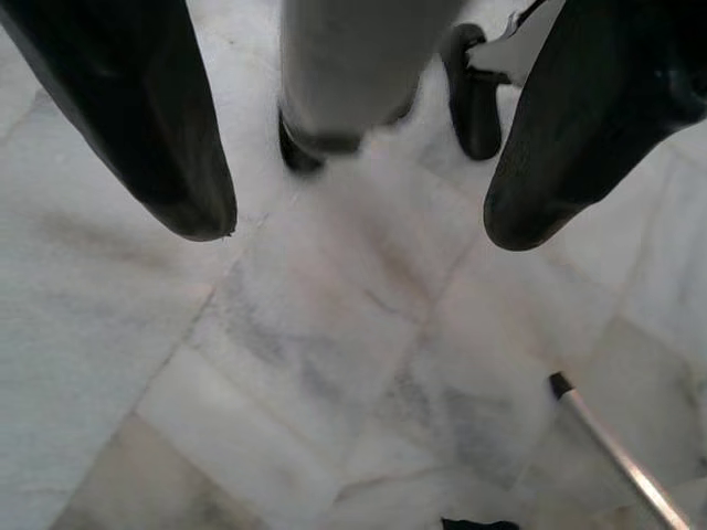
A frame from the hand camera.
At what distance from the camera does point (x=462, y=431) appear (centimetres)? 66.4 centimeters
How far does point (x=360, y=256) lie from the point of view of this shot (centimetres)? 62.5 centimeters
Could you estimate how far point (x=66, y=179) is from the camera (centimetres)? 56.4 centimeters
